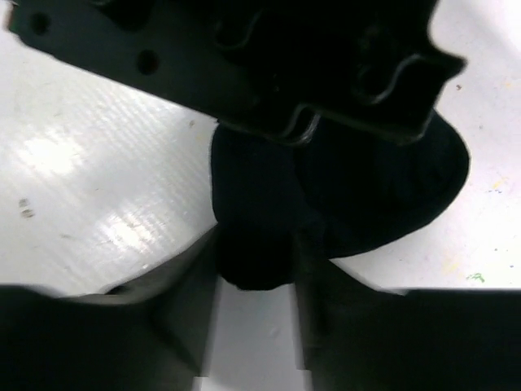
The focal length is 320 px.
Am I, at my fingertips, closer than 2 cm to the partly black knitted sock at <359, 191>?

no

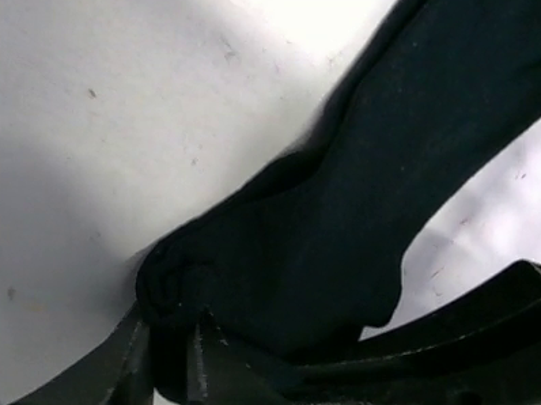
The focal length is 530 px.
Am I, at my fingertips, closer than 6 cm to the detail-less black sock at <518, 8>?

no

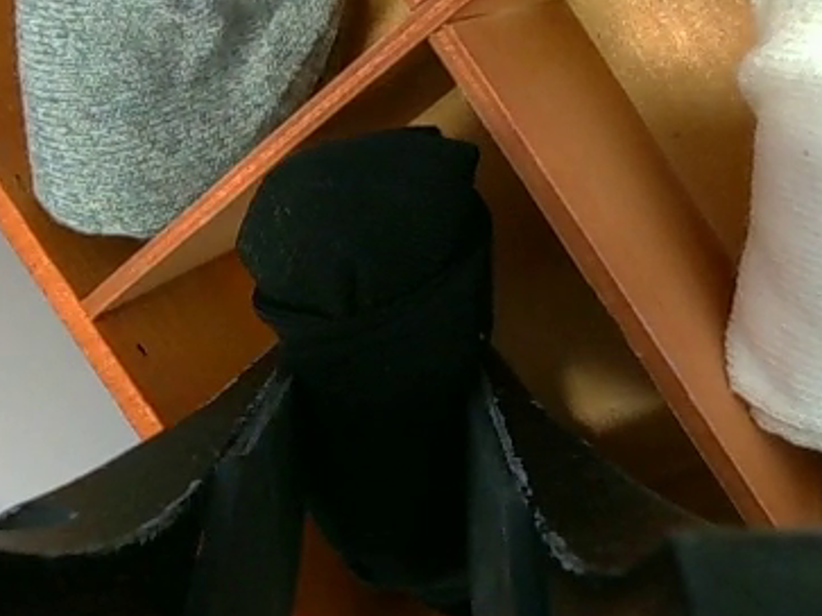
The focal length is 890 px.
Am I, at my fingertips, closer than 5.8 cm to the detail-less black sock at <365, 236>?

yes

